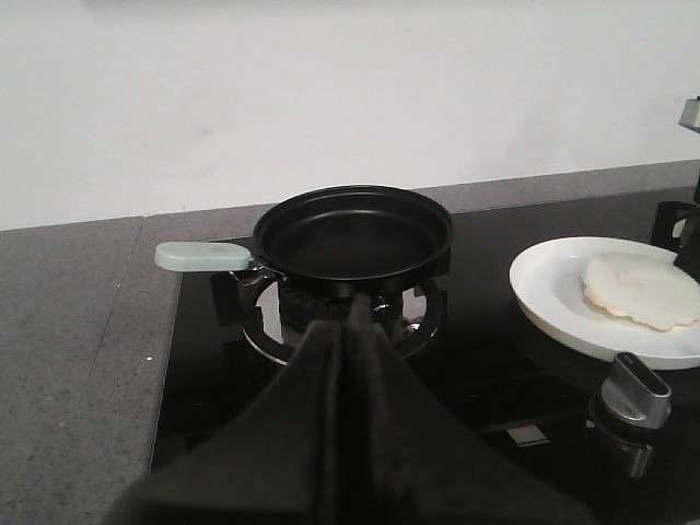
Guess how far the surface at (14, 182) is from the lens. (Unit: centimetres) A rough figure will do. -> 64 centimetres.
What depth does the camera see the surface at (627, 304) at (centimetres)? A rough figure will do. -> 46 centimetres.
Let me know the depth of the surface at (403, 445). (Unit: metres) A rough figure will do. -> 0.07 metres.
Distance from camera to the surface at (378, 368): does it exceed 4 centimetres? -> Yes.
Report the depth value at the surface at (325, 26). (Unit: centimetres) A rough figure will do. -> 62 centimetres.
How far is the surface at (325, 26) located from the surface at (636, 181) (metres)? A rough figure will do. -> 0.47 metres.
